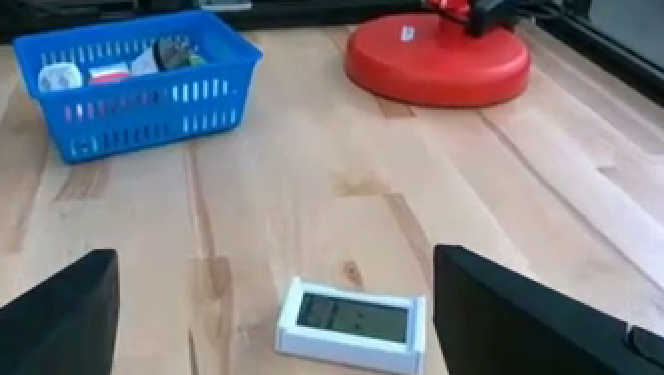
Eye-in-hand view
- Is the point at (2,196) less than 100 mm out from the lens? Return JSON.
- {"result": false}
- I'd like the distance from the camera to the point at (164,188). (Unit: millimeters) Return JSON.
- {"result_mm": 389}
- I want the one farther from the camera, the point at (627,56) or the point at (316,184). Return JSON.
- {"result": "point at (627,56)"}
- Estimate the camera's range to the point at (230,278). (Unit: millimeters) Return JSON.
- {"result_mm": 327}
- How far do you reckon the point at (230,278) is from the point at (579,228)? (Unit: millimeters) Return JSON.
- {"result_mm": 196}
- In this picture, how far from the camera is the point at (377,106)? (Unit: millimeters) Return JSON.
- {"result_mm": 502}
